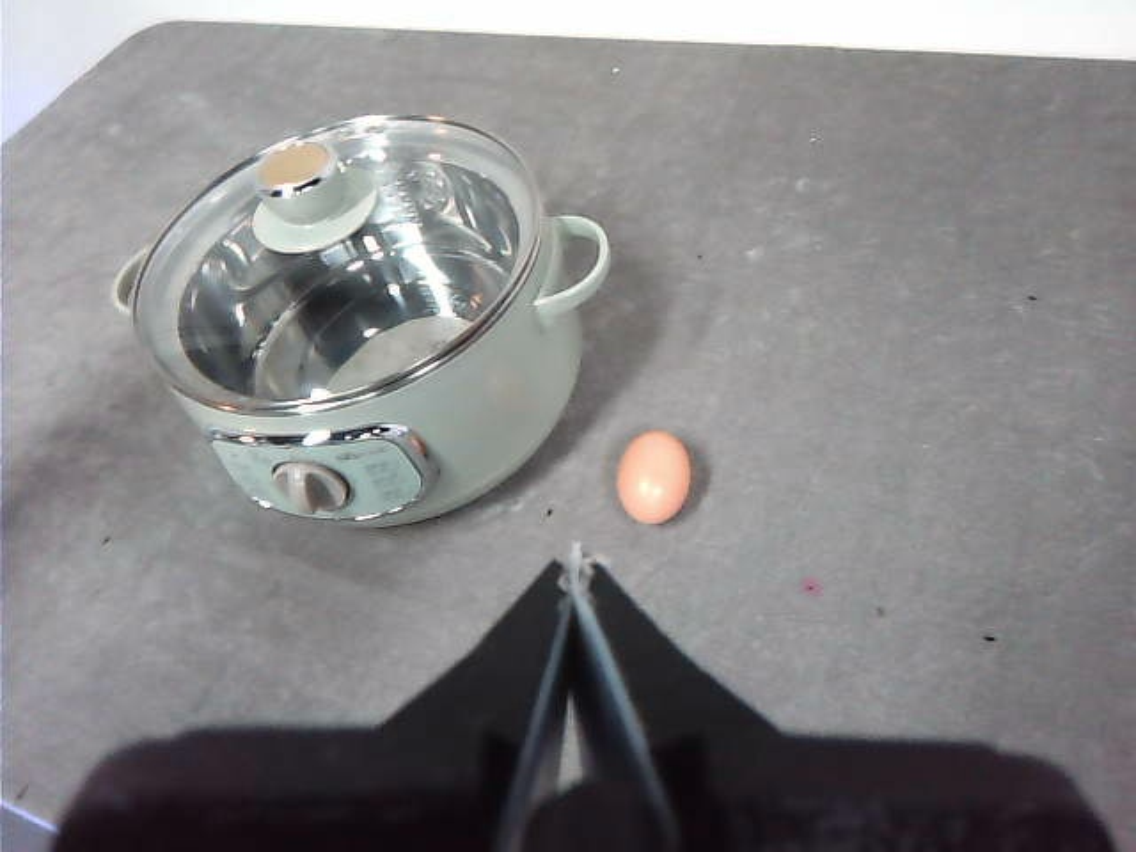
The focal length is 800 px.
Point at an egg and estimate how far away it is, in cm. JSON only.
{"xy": [652, 480], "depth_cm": 44.8}
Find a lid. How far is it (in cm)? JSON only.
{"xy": [364, 247], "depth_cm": 51.5}
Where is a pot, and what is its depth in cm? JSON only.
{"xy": [357, 318], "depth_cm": 54.0}
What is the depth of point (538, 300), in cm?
42.3
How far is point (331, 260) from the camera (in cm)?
51.3
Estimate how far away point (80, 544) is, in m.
0.527
